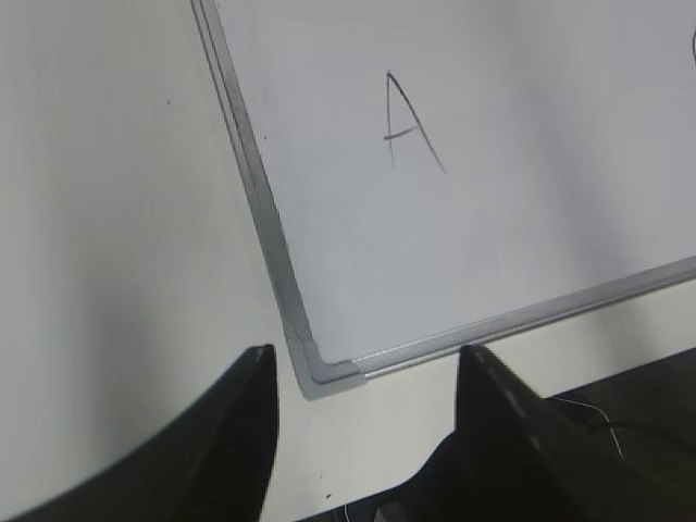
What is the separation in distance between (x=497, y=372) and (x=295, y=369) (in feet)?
1.024

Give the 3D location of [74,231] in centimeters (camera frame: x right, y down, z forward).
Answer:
(-20.8, -0.9, 41.0)

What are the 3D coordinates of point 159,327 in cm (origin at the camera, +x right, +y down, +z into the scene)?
(-14.2, 6.3, 40.3)

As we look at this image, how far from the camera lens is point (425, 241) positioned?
0.428 metres

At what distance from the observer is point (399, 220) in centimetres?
42.9

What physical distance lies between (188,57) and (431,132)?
0.209 metres

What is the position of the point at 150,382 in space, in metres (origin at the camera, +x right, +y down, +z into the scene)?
(-0.145, 0.102, 0.395)

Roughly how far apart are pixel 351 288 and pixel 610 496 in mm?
352

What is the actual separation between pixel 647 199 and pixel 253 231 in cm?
32.8

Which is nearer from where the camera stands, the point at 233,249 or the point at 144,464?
the point at 144,464

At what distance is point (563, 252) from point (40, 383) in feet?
1.346

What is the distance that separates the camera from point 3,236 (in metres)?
0.405

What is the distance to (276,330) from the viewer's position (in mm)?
410

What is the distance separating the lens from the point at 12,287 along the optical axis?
0.399 meters

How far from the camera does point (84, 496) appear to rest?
0.219 ft

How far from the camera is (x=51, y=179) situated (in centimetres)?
41.6

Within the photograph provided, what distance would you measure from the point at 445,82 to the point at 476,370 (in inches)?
15.37

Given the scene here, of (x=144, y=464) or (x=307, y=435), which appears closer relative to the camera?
(x=144, y=464)

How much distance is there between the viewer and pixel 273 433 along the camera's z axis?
0.385 ft

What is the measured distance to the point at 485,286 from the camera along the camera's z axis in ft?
1.397

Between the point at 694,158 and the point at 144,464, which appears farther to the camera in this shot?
the point at 694,158
